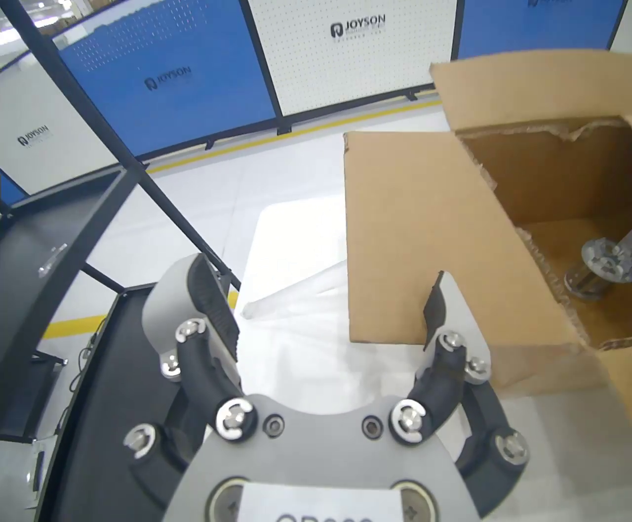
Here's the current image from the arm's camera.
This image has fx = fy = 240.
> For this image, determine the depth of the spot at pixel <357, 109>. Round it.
The picture puts the spot at pixel <357, 109> at a depth of 2.2 meters.
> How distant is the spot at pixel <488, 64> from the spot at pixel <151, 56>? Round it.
The direct distance between the spot at pixel <151, 56> and the spot at pixel <488, 64> works out to 2.3 meters.
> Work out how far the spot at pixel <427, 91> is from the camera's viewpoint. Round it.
Looking through the camera, the spot at pixel <427, 91> is about 2.0 meters away.
